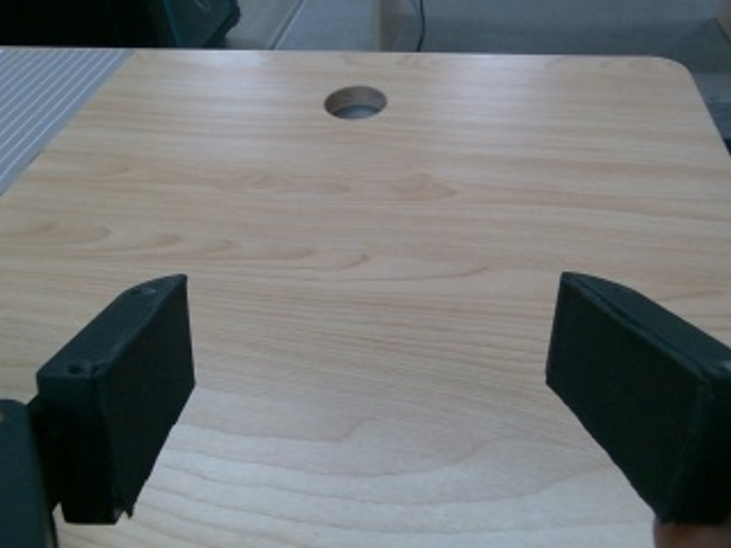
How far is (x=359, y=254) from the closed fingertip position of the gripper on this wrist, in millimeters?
175

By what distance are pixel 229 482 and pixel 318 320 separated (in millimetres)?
89

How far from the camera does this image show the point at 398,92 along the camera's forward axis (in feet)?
1.313

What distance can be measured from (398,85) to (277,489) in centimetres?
32.3

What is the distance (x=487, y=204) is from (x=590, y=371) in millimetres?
234

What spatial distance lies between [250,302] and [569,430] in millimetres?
166

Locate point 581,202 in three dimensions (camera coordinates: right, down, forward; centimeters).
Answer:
(13.0, -4.4, 31.0)

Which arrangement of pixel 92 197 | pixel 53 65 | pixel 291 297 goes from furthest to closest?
pixel 53 65, pixel 92 197, pixel 291 297

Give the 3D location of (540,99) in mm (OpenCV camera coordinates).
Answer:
(131, -132, 384)

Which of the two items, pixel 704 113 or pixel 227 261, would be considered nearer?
pixel 227 261

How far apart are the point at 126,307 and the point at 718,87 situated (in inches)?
75.85

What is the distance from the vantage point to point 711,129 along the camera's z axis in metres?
0.353

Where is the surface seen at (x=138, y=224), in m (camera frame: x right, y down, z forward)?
(-0.147, -0.032, 0.310)

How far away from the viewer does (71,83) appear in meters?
0.437

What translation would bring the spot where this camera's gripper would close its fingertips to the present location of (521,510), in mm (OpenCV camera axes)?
(60, 86, 86)

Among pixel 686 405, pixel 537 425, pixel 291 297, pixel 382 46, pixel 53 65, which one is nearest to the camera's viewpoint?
pixel 686 405

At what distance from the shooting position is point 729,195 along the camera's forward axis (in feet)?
1.018

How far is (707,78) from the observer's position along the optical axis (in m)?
1.598

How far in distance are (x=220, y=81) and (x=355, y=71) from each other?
11.8 cm

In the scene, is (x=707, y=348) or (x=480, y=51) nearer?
(x=707, y=348)

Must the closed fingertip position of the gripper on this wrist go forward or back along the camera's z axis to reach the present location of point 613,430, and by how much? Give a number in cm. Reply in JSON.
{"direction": "back", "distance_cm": 3.1}

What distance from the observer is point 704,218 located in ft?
0.979

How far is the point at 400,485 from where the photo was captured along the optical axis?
205 mm

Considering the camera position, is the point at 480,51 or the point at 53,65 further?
the point at 480,51

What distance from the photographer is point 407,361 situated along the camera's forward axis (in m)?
0.242

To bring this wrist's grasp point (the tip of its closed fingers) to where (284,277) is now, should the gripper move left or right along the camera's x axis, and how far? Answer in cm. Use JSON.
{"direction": "left", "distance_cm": 4.7}

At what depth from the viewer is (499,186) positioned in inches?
12.66
